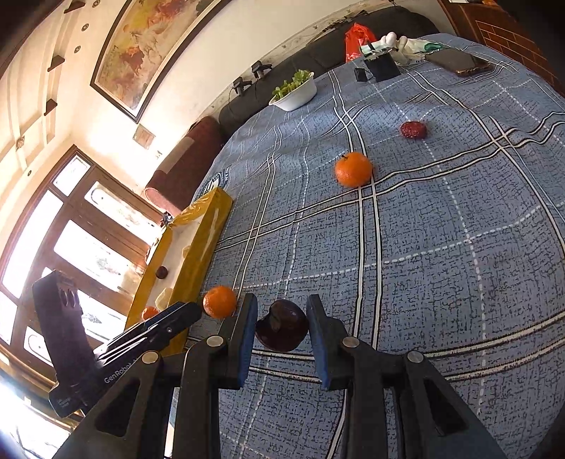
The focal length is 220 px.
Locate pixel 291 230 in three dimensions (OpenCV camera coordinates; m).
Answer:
(0.013, -0.015, 0.237)

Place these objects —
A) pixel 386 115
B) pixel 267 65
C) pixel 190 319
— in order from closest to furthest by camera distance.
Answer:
1. pixel 190 319
2. pixel 386 115
3. pixel 267 65

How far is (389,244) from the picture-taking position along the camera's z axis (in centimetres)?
15.0

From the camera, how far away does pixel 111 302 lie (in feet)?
7.622

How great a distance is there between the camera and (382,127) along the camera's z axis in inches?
8.74

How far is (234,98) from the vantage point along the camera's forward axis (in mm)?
1465

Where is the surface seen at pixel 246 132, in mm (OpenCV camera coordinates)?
(-107, -363, 640)

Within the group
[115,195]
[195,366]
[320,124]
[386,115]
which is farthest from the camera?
[115,195]

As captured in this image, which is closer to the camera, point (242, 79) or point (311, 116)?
point (311, 116)

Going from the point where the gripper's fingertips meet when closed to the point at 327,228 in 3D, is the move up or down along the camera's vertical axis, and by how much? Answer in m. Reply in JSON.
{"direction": "up", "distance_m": 0.051}

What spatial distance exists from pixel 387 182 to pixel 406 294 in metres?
0.111

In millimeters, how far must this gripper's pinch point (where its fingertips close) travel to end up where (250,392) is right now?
94

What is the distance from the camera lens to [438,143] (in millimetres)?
155

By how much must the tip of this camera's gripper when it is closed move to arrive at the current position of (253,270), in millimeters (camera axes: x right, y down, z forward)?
(-31, -6, 113)

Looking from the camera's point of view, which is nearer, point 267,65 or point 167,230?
point 167,230

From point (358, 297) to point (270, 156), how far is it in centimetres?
30.2

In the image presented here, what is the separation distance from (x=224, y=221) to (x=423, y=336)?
336 millimetres

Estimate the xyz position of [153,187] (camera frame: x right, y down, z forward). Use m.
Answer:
(-0.870, -0.391, 1.283)

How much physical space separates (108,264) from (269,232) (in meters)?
3.291

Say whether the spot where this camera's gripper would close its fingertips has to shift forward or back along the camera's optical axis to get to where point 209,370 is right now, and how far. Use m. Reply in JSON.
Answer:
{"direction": "back", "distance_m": 0.067}

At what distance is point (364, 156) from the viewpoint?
0.189 metres

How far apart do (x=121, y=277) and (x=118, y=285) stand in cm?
12.7

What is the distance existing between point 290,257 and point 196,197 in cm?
47.8

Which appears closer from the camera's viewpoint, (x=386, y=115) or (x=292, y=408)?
(x=292, y=408)

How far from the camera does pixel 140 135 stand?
2020 millimetres

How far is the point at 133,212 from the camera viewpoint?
9.438ft

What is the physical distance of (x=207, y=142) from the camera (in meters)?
1.657
